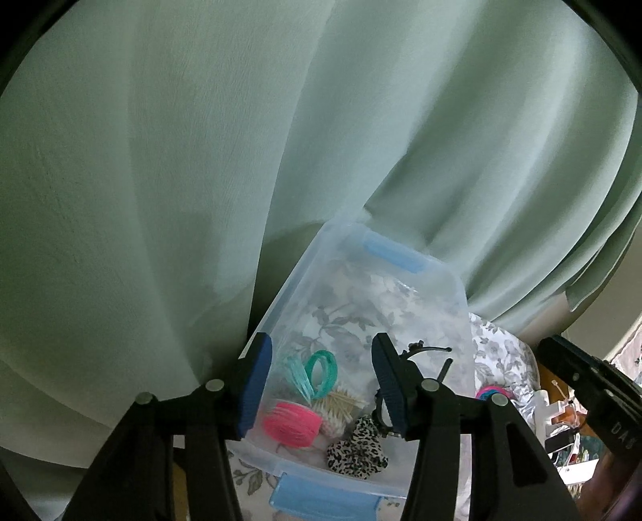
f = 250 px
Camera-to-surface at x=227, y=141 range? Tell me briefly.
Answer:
Approximately 14.6 centimeters.
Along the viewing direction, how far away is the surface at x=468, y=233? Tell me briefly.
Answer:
That's 36.8 centimeters.
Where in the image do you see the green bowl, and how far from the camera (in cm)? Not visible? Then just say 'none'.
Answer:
none
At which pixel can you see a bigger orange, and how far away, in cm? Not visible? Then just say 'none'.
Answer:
none
